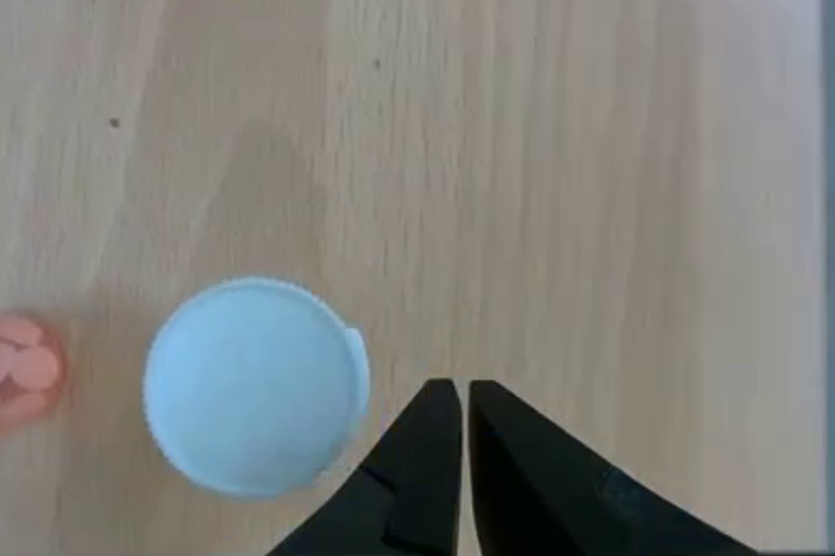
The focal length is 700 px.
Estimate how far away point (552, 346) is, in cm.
14.9
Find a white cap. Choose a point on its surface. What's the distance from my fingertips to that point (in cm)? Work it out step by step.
Where the fingertips would meet: pixel (480, 417), depth ≈ 10.9 cm
White cap: pixel (254, 385), depth ≈ 8.0 cm
Ahead = object depth - fingertip depth = 8.0 - 10.9 = -2.9 cm
Right of the fingertips ≈ -2.9 cm
Down from the fingertips ≈ -0.9 cm
Straight-line distance = √(ahead² + right² + down²) = √((-2.9)² + (-2.9)² + (-0.9)²) = 4.2 cm
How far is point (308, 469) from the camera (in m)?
0.08
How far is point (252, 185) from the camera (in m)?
0.14
